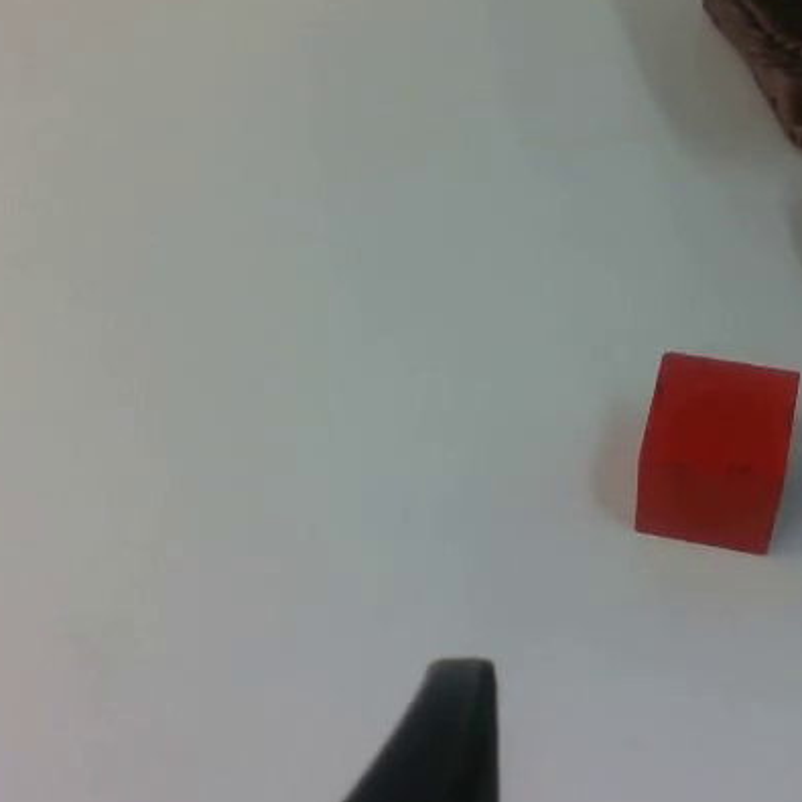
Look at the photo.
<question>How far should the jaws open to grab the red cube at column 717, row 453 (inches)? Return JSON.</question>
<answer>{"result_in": 1.9}</answer>
